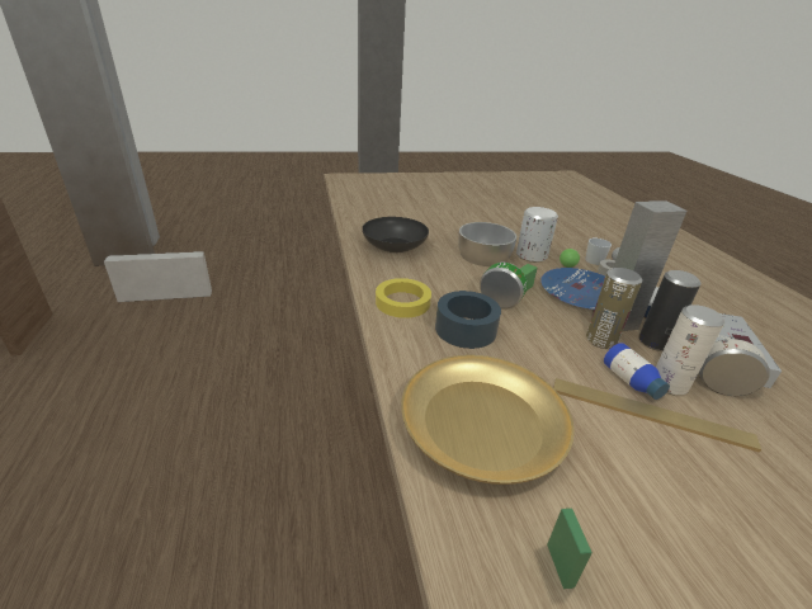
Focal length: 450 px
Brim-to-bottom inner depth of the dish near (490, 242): 5 cm
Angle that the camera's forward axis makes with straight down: 58°
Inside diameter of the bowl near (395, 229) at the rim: 15 cm
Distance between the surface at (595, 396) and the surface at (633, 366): 8 cm
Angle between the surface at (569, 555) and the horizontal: 90°
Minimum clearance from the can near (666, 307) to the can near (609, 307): 4 cm
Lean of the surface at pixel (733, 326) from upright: 90°
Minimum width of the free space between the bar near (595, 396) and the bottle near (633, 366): 1 cm
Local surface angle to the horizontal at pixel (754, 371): 90°
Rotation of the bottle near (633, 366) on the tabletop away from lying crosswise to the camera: 67°
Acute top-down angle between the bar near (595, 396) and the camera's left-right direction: 22°
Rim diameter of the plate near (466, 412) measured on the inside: 22 cm
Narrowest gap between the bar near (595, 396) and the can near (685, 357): 4 cm
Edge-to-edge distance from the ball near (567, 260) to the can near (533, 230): 3 cm
